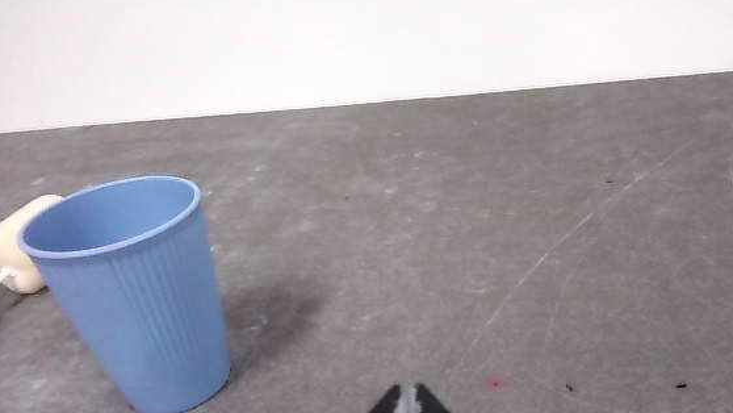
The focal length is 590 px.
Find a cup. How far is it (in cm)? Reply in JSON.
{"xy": [137, 291], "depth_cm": 25.3}
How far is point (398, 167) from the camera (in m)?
0.56
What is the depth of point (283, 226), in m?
0.48
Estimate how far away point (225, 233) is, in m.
0.49
